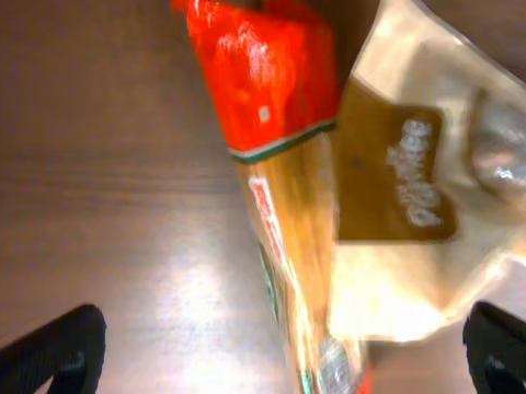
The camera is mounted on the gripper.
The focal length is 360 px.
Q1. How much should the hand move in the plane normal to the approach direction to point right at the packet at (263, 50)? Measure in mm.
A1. 12 millimeters to the left and 62 millimeters up

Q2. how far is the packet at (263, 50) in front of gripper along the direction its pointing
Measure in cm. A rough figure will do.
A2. around 8 centimeters

